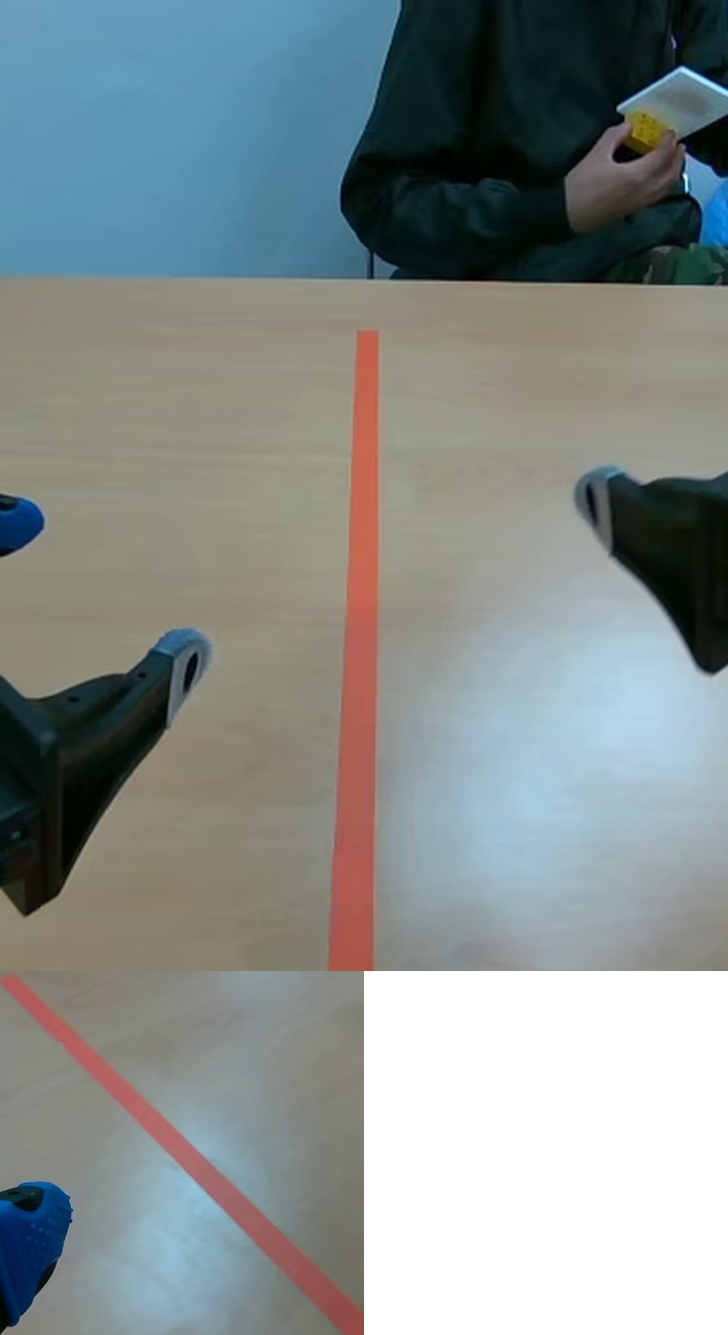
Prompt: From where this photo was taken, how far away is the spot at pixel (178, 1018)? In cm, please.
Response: 45.0 centimetres

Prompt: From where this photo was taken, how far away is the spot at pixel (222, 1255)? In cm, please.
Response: 29.2 centimetres

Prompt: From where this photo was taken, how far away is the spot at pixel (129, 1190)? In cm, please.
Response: 32.4 centimetres

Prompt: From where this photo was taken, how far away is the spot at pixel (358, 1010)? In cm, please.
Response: 47.0 centimetres

